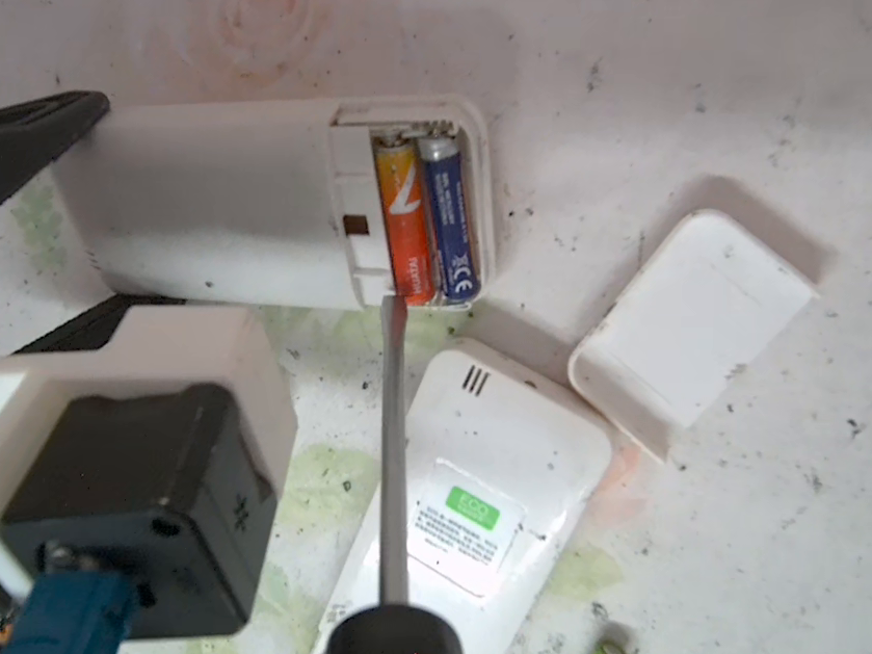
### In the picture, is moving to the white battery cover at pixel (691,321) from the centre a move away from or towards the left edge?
Away from

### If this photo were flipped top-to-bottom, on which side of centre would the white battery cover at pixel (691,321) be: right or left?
Right

